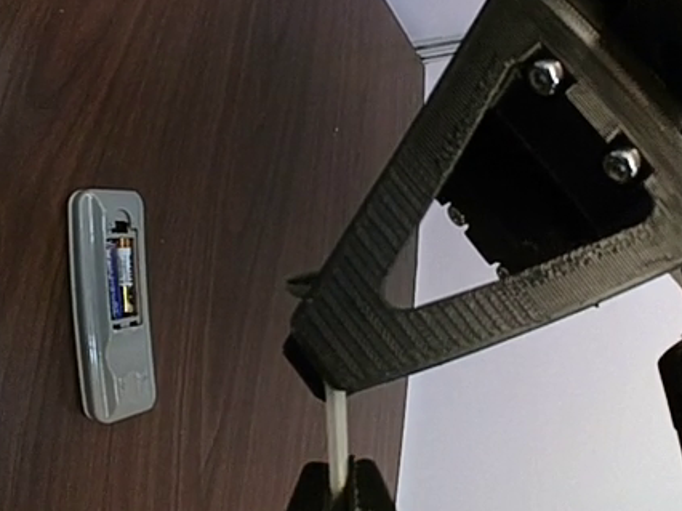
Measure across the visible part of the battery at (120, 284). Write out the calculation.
Actual size ≈ 4.4 cm
Opposite edges: (118, 237), (123, 316)
Size in pixels = √((123 − 118)² + (316 − 237)²) = 79 px
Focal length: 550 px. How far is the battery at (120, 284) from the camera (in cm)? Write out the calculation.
Distance = focal length × actual size ÷ size in pixels = 550 × 4.4 ÷ 79 = 30.6 cm
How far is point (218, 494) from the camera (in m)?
0.362
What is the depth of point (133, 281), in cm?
29.4
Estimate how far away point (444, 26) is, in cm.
89.0
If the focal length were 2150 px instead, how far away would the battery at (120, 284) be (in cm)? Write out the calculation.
Distance = focal length × actual size ÷ size in pixels = 2150 × 4.4 ÷ 79 = 119.7 cm
